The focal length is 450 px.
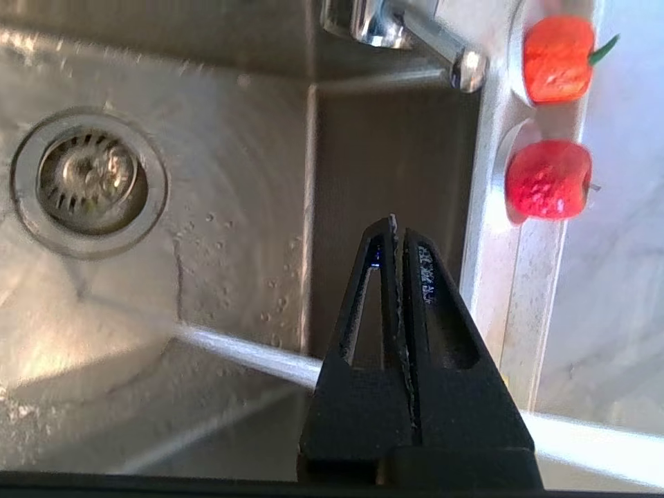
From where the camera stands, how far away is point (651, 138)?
1.412 feet

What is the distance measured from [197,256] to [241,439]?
206mm

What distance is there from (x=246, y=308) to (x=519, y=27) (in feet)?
1.26

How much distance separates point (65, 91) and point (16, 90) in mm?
29

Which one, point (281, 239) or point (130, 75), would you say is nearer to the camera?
point (130, 75)

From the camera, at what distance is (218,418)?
1.594ft

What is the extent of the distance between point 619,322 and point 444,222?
8.65 inches

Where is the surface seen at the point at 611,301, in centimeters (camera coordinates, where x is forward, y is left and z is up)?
(46.6, -29.7, -5.6)

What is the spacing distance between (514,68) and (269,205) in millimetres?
275

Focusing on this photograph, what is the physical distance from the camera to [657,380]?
447mm

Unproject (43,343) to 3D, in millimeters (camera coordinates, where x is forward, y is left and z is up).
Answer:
(348, 218, -72)

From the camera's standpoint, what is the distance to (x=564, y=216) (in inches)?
16.55

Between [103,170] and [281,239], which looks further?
[281,239]

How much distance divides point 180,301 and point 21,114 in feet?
0.64

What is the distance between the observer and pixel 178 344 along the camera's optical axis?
434mm

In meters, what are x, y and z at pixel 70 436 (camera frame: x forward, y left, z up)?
(0.374, 0.214, -0.154)

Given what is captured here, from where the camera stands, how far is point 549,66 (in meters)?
0.40

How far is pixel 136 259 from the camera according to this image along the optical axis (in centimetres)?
39.0

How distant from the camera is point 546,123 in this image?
1.463 ft

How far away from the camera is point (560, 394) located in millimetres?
508

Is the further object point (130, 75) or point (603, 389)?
point (603, 389)
